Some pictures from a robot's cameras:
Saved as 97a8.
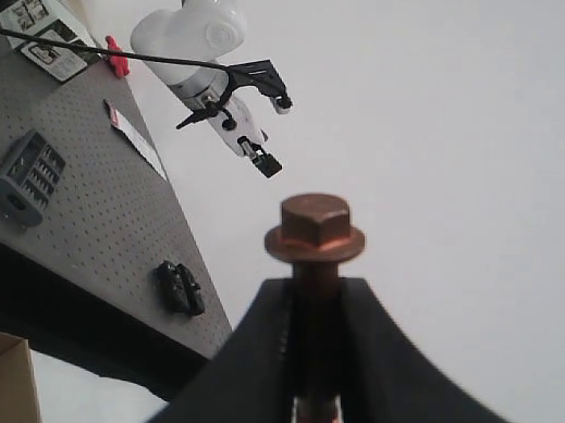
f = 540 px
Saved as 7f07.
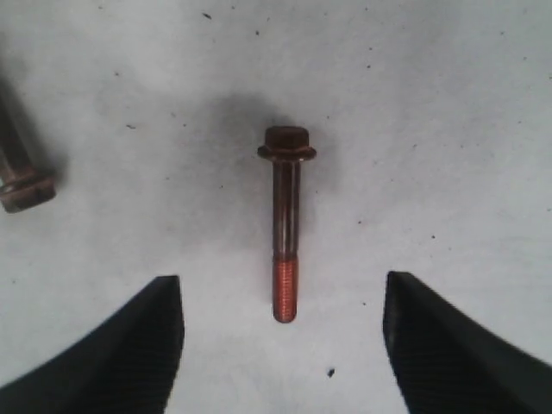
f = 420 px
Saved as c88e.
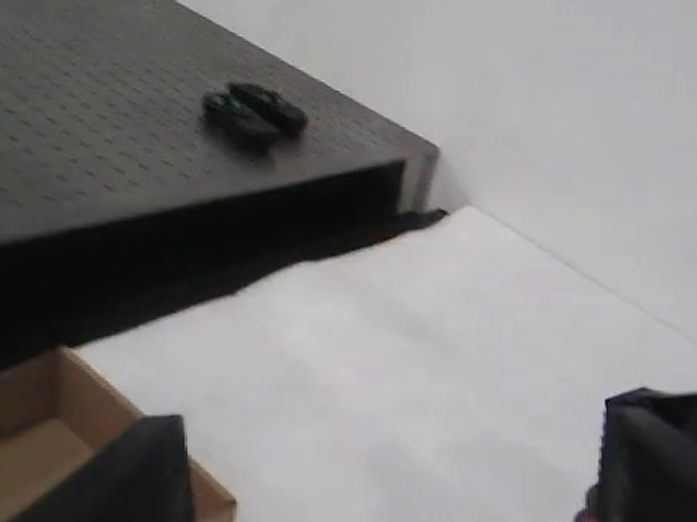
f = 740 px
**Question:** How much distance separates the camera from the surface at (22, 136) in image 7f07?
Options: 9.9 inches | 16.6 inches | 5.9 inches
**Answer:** 5.9 inches

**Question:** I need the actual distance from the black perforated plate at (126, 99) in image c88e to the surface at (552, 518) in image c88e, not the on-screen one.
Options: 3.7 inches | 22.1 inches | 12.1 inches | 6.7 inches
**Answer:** 22.1 inches

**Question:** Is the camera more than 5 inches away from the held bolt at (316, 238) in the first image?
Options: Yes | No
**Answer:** No

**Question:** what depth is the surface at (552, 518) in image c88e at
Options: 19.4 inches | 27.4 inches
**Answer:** 19.4 inches

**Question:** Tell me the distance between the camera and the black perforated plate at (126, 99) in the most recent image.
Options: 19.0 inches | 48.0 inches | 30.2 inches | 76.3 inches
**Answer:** 30.2 inches

